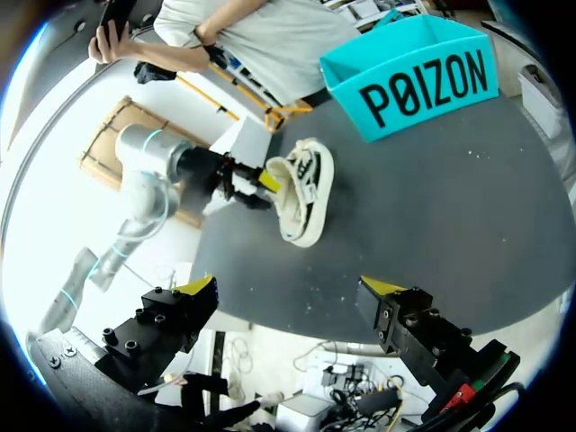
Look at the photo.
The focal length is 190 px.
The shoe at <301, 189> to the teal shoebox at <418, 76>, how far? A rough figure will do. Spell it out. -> thirty-two centimetres
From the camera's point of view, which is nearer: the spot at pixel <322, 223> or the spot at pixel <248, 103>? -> the spot at pixel <322, 223>
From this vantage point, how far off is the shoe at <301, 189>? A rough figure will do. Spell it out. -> thirty-five centimetres
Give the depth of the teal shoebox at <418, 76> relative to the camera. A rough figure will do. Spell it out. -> twenty-one centimetres
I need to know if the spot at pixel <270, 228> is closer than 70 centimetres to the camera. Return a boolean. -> true
